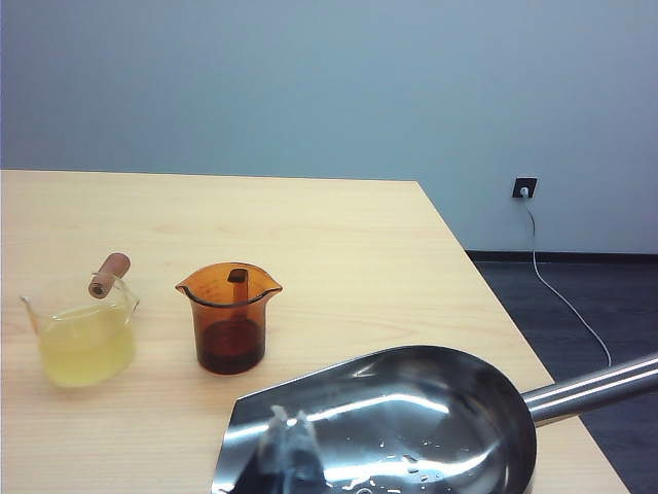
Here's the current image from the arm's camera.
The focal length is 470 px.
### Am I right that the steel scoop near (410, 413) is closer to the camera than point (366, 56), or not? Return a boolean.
True

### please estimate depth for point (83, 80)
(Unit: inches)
63.2 in.

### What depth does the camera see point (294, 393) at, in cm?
28.6 cm.

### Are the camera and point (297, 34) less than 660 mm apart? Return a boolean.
False

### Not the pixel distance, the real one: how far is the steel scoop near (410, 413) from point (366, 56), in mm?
1626 mm.

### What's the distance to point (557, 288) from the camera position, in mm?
1962 mm.

